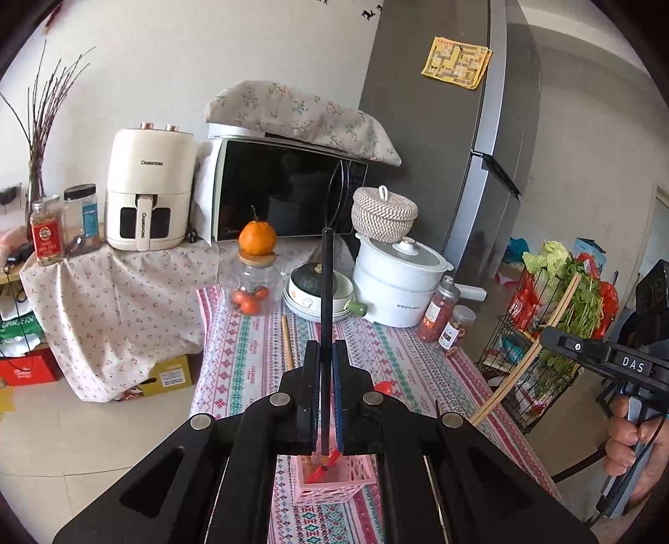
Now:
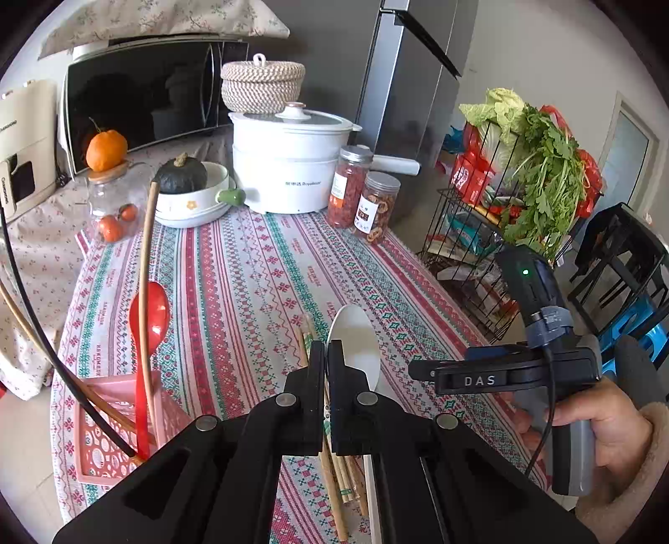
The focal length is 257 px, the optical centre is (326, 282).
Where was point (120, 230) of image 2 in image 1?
[255, 307]
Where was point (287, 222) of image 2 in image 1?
[390, 333]
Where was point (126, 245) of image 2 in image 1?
[263, 322]
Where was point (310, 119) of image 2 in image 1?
[417, 255]
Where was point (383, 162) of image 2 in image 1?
[461, 290]
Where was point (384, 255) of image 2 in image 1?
[455, 366]
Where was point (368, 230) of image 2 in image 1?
[448, 347]
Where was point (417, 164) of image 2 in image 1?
[484, 292]
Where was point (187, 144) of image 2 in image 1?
[311, 242]
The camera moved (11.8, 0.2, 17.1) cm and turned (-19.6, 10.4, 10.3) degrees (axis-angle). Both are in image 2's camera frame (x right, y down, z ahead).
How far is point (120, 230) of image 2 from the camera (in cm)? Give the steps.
Match in image 1: (255, 307)
Lens distortion: too large to triangulate
Estimated depth ≈ 35.4 cm
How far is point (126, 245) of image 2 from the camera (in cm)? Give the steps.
Match in image 1: (263, 322)
Lens distortion: too large to triangulate
Estimated depth ≈ 35.1 cm
